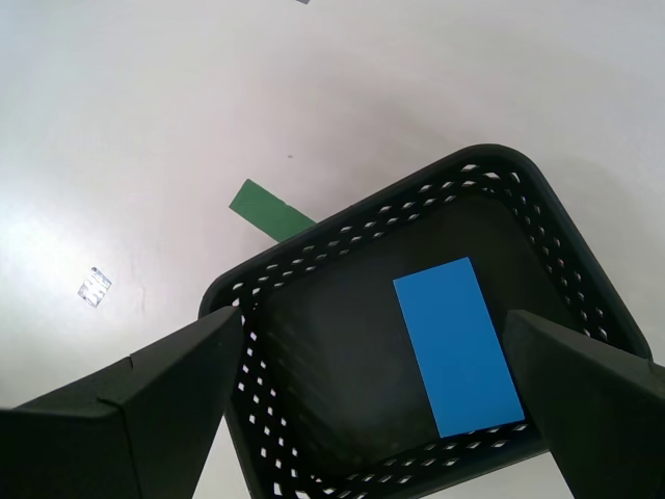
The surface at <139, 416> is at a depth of 2.4 in.
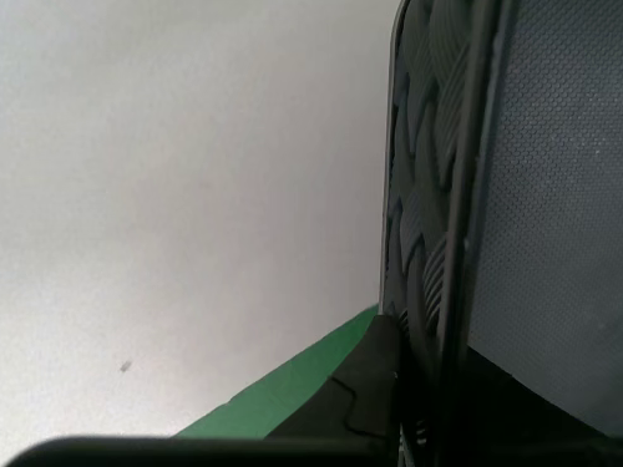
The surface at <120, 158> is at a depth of 6.2 in.
